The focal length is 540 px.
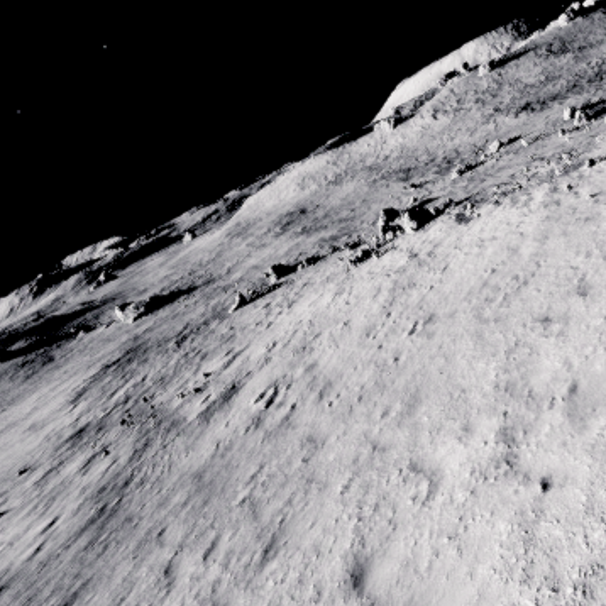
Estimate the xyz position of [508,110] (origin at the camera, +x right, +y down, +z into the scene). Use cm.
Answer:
(3005, -2737, 7932)

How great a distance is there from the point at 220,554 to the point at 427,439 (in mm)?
4730

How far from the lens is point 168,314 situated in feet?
209

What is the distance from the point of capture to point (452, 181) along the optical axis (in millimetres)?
49710

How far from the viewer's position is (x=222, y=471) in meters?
14.3

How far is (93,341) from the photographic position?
7540 centimetres

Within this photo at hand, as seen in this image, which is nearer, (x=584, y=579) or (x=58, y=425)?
(x=584, y=579)

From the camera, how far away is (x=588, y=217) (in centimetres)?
1356

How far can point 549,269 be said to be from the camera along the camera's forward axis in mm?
12480

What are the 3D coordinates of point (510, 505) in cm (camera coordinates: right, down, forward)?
(280, 273, 673)

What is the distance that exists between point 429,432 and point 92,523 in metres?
11.4

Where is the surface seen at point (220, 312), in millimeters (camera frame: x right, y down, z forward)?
(-6626, 1064, 47214)

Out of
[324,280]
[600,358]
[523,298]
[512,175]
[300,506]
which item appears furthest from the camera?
[324,280]

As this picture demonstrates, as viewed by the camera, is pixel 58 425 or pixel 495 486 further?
pixel 58 425

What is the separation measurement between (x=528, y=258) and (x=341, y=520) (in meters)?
8.90

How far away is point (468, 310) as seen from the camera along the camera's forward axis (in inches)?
537

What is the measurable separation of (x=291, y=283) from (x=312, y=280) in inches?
178

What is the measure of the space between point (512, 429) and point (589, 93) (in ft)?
213

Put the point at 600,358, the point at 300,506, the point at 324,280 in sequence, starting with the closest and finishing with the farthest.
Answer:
the point at 600,358 → the point at 300,506 → the point at 324,280

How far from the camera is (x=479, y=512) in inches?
276

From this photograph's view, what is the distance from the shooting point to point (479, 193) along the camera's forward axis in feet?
97.5

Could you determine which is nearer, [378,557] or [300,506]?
[378,557]

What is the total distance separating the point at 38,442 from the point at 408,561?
32807 millimetres
